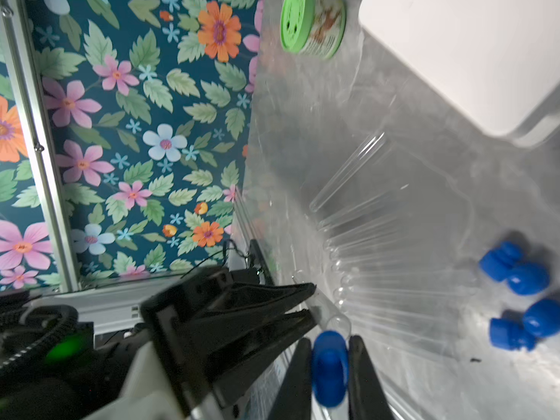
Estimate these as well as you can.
The blue stopper at [329, 369] is it farther from camera than the point at [476, 259]? nope
How far into the scene is the point at [420, 322], counting from the camera in inches? No need to be exact. 8 in
In this image, which is closer: the point at [356, 325] or the point at [324, 168]? the point at [356, 325]
Range to the point at [480, 199] in inches? No need to be exact. 6 in
I need the actual distance from the point at [324, 168] to the point at [476, 259], not the on-screen one. (Unit: inches) No need to be exact. 8 in
